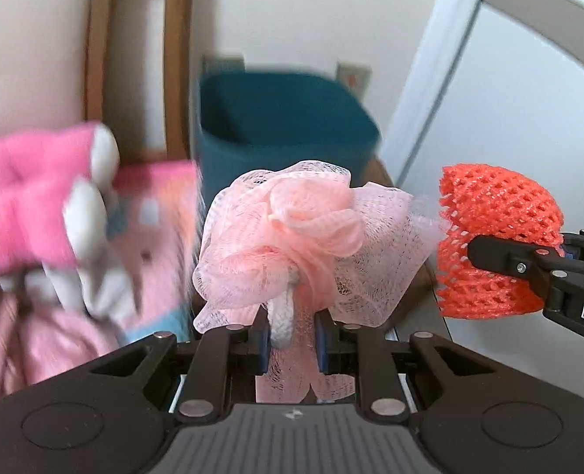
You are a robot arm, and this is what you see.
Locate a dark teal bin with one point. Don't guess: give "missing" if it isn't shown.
(283, 130)
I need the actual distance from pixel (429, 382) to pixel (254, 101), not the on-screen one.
48.6 centimetres
